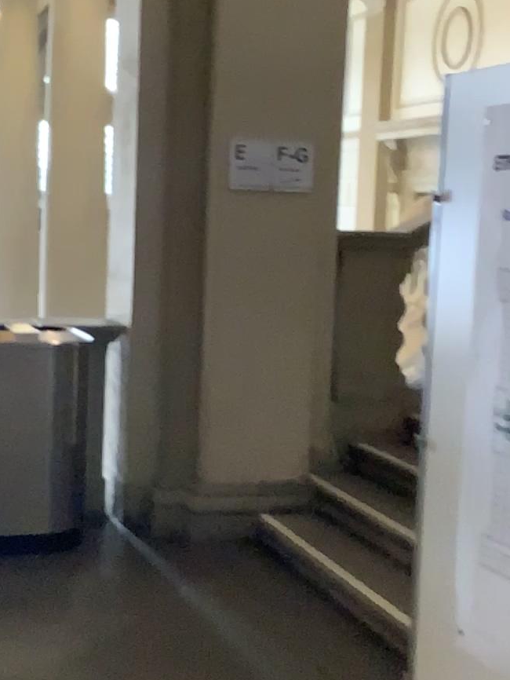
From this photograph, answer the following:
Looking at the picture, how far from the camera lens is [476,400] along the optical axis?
2.91 meters

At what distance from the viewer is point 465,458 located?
9.74 ft

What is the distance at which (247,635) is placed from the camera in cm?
472

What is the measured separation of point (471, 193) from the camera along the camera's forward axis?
286 centimetres
